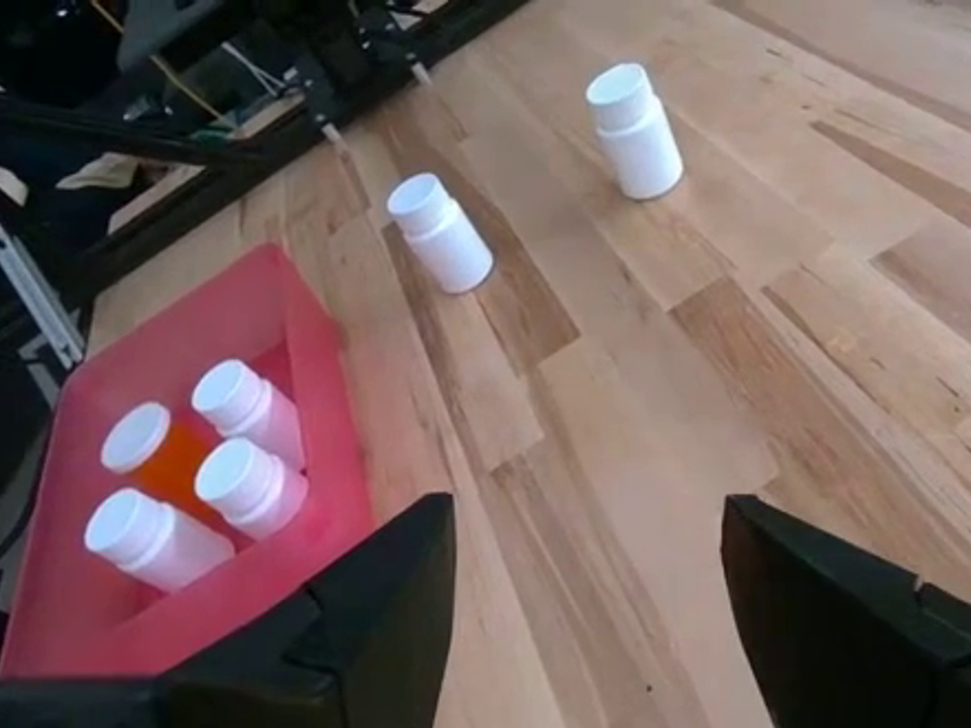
Compared with the fingertips, the white bottle at (157, 543) sits off to the side by 20 centimetres to the left.
The horizontal offset in the image from the tool tip to the white-capped bottle at (453, 252) is 6 centimetres to the left.
Counting only the direction the gripper points, the white-capped bottle at (453, 252) is ahead of the jaw tips by 36 centimetres.
Projected onto the approach axis, the distance from the fingertips to the white bottle at (157, 543) comes to 22 centimetres.
